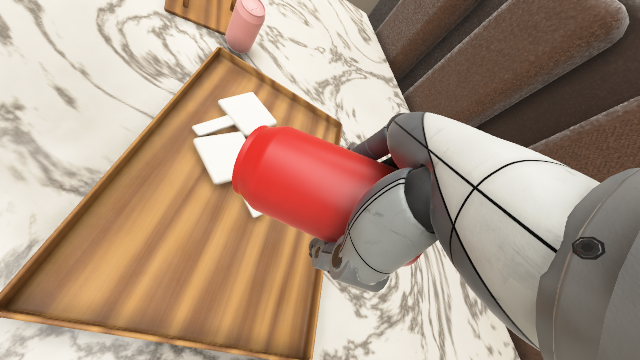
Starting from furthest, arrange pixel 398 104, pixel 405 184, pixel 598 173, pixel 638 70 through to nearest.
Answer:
1. pixel 398 104
2. pixel 638 70
3. pixel 598 173
4. pixel 405 184

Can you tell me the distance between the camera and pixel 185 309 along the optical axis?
296 mm

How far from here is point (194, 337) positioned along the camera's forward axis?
28.9cm

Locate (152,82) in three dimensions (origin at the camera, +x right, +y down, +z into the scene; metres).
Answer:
(-0.299, -0.174, 0.417)

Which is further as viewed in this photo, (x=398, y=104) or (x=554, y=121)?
(x=398, y=104)

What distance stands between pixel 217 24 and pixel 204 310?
0.613 m

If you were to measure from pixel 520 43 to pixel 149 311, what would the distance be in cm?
108.1

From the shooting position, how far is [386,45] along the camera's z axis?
116.0 centimetres

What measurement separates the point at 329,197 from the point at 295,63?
26.32 inches

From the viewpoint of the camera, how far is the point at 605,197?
4.4 centimetres

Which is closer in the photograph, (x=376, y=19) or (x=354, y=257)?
(x=354, y=257)

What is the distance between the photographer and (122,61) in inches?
15.91

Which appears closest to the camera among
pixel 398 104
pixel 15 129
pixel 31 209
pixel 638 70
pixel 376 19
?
pixel 31 209

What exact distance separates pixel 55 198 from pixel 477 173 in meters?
0.422

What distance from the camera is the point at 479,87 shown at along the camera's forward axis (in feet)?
2.602

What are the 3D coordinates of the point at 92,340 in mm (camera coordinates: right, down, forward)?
(-241, 170, 247)

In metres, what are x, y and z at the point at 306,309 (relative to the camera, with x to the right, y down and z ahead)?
(-0.022, 0.210, 0.378)

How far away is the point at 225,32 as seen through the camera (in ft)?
1.866

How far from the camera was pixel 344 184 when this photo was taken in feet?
0.419

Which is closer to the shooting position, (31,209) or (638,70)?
(31,209)

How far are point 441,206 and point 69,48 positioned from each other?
564 mm

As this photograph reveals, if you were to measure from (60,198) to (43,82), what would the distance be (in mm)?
181

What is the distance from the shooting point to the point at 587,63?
67.3 centimetres
